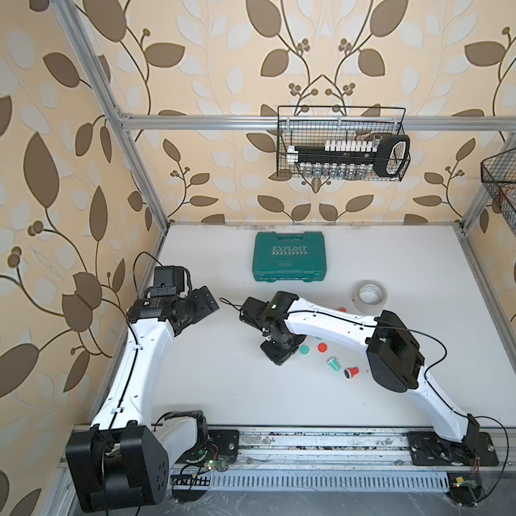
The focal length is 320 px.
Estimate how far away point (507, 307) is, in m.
1.044
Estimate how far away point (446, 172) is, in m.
1.082
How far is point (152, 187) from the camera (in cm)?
113.1
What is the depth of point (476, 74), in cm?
84.2
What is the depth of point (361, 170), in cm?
88.8
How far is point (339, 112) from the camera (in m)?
0.922
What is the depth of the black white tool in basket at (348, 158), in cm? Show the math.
Opposite edges: (348, 139), (348, 177)
Real size ~ 10.5 cm
Apparent size = 177 - 139 = 38 px
Depth = focal length * real size / apparent size = 320 * 10.5 / 38 = 88.4 cm
